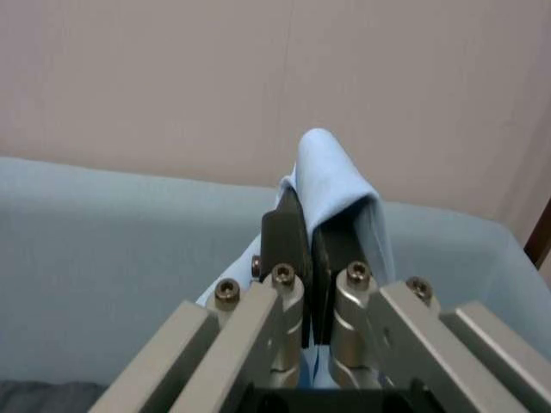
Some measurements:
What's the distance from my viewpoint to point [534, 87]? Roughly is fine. 680 millimeters
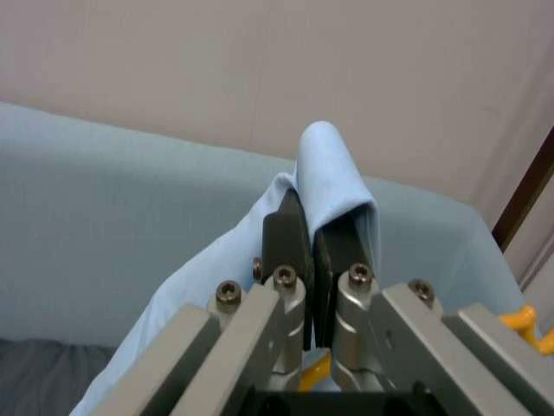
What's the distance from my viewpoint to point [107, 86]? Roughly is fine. 580 millimeters
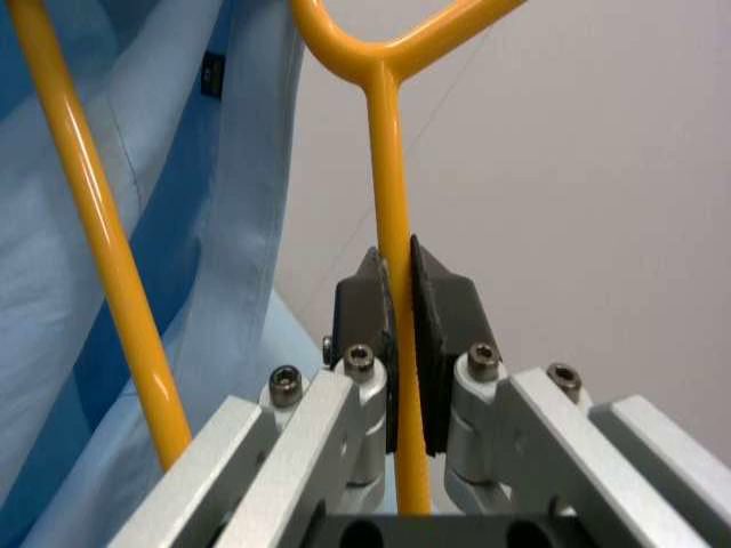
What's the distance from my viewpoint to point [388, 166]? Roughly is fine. 126 millimeters
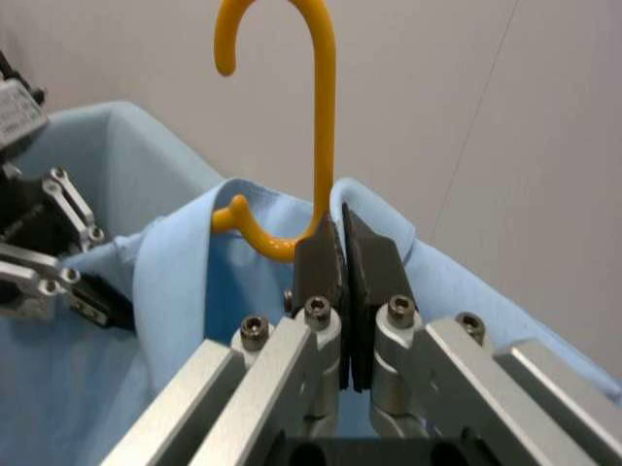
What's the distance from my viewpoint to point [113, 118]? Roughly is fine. 1141 millimeters
